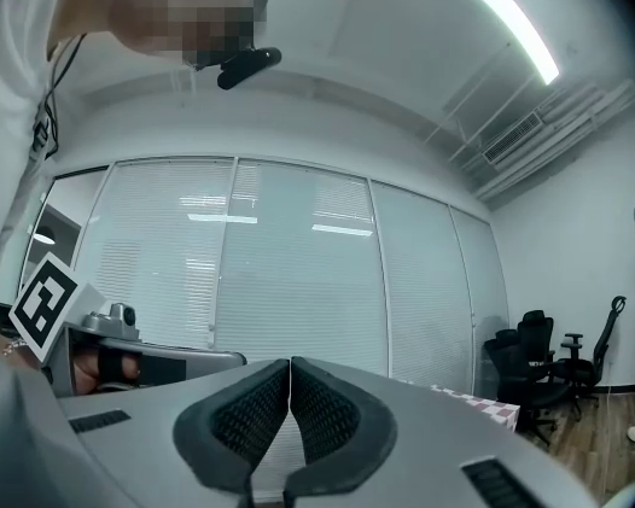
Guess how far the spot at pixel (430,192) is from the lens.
around 69.0 inches
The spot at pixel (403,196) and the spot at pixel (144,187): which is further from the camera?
the spot at pixel (403,196)
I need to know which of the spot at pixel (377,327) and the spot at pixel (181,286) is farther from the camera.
the spot at pixel (377,327)
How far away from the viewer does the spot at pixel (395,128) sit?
around 80.2 inches
